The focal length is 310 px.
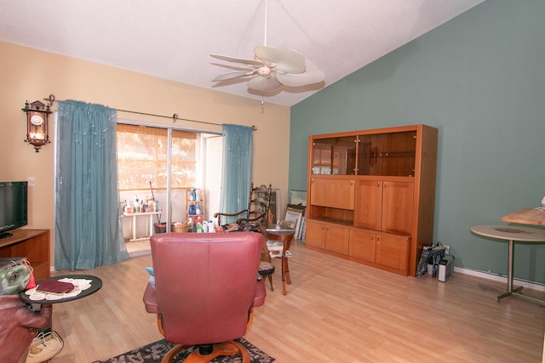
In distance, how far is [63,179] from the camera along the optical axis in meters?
3.83

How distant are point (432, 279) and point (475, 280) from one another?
0.54m

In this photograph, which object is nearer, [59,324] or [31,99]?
[59,324]

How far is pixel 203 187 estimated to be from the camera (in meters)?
6.27

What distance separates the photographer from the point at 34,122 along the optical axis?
11.8 feet

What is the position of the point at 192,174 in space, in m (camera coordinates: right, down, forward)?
(-1.62, -0.14, 6.21)

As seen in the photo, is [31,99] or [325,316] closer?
[325,316]

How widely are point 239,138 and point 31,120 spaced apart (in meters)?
2.92

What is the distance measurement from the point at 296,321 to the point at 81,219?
3.00 meters

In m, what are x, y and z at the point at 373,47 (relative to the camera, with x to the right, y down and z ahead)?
(1.48, -1.98, 4.52)

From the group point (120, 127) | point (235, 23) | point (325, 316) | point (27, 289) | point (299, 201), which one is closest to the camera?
point (27, 289)

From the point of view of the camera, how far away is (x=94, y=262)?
3.99 m

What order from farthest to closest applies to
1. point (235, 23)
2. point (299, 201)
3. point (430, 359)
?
1. point (299, 201)
2. point (235, 23)
3. point (430, 359)

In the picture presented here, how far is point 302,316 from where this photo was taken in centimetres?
286

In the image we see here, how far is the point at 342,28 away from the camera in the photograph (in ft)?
12.7

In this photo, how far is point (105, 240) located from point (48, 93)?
1962mm

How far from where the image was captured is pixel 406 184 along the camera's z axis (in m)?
4.12

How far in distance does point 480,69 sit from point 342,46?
1.79m

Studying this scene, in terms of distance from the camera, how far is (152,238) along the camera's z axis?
169 centimetres

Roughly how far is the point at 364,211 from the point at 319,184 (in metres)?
0.92

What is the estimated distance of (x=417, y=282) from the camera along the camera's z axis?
3799mm

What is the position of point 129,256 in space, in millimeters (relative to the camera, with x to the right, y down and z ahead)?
(-2059, 1076, 4418)

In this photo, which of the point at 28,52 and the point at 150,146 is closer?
the point at 28,52
